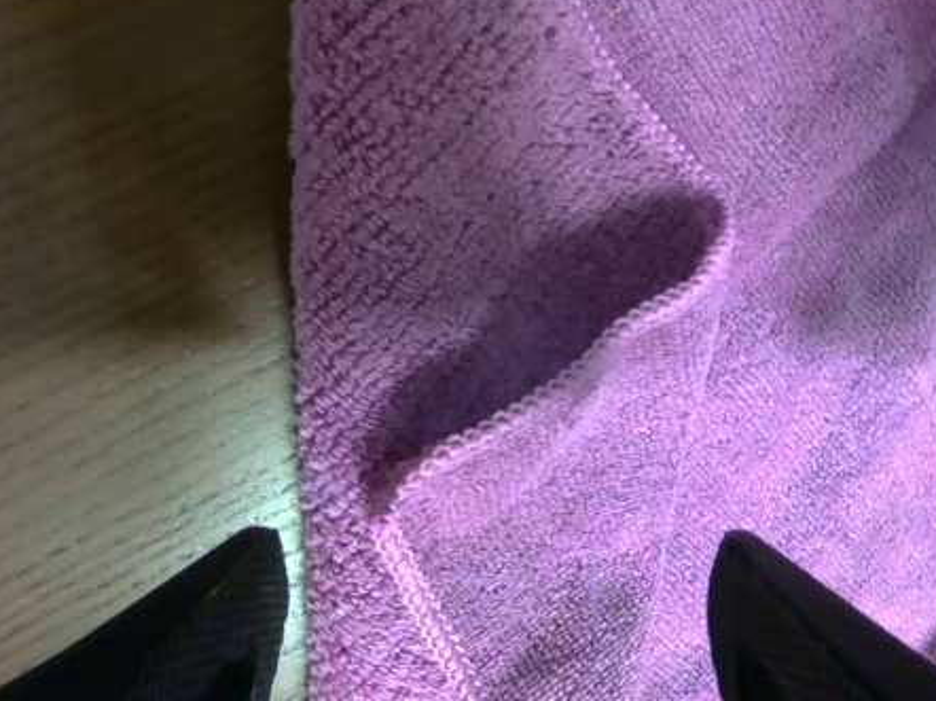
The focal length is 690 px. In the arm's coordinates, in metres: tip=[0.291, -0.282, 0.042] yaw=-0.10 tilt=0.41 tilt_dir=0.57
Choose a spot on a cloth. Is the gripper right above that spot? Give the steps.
Cloth: at (702, 308)
Going straight down, the gripper lands at: (431, 476)
Error right in the image ≈ 0.053 m
Error up in the image ≈ 0.028 m
Image right, in the arm's axes = (cos(yaw), sin(yaw)) = (cos(-0.10), sin(-0.10)) = (0.995, -0.100)
Image up, in the arm's axes = (-sin(yaw), cos(yaw)) = (0.100, 0.995)
Move = error right * image right + error up * image up = 0.053 * (0.995, -0.100) + 0.028 * (0.100, 0.995) = (0.056, 0.023) m
New position = tip + move = (0.291, -0.282) + (0.056, 0.023) = (0.347, -0.259) m
Distance to move = sqrt(0.056^2 + 0.023^2) = 0.061 m
Lined up (within 0.02 m)? 0.061 >= 0.02, so no
